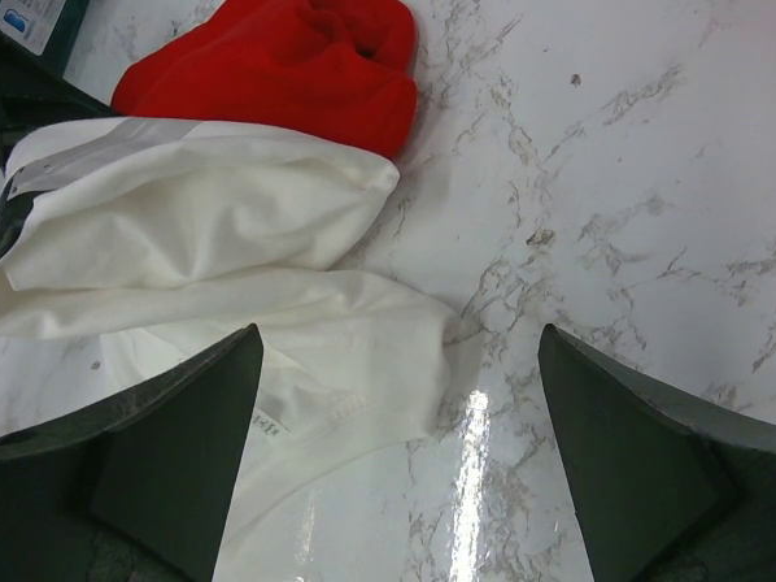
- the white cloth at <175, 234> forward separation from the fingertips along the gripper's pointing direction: 86 millimeters
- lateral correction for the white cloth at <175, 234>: Left
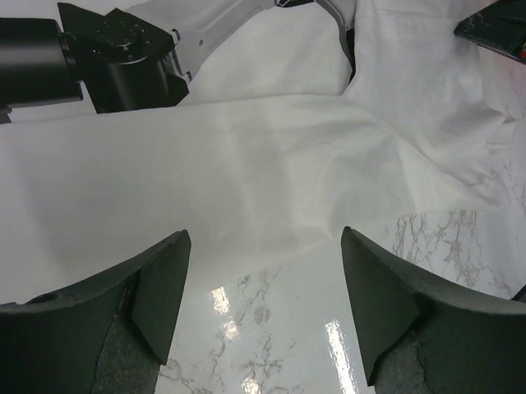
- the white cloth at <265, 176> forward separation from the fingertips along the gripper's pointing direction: 70 millimeters
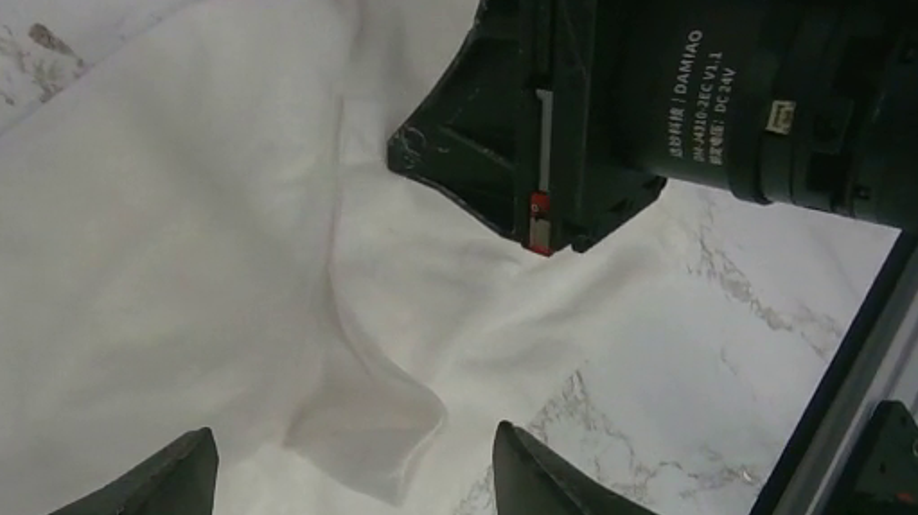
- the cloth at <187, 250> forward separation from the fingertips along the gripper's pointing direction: 112 millimeters
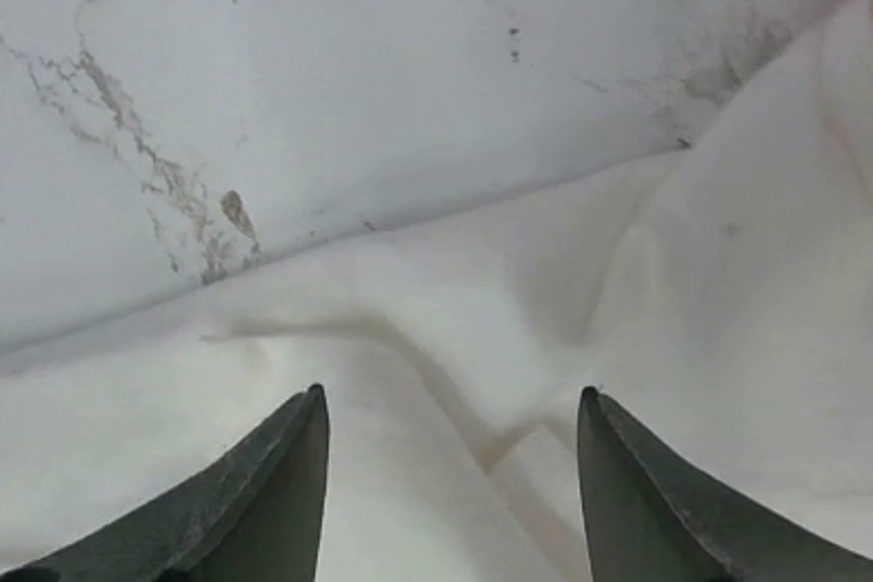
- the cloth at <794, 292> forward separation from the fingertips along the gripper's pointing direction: 43 millimeters
